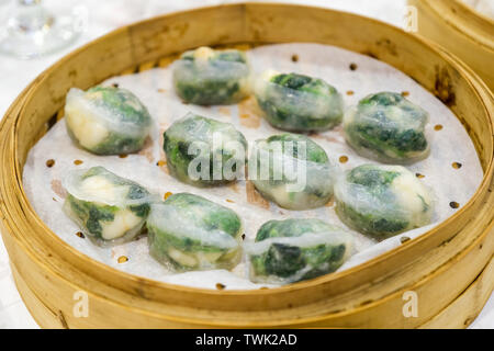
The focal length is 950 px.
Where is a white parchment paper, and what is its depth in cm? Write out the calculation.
Location: (254, 128)
Endpoints: (26, 191), (464, 132)
Apparent size = sqrt((464 - 26)^2 + (191 - 132)^2) = 442 px
Real size ≈ 23.5 cm
Distance from the camera = focal length * real size / apparent size = 950 * 23.5 / 442 = 50.5 cm
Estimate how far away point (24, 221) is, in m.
0.431
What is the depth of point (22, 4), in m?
0.654
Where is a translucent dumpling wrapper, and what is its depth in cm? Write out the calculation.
Location: (296, 250)
Endpoints: (247, 258), (352, 241)
Apparent size = sqrt((352 - 247)^2 + (258 - 241)^2) = 106 px
Real size ≈ 4.8 cm
Distance from the camera = focal length * real size / apparent size = 950 * 4.8 / 106 = 43.0 cm
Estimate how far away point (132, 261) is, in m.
0.451
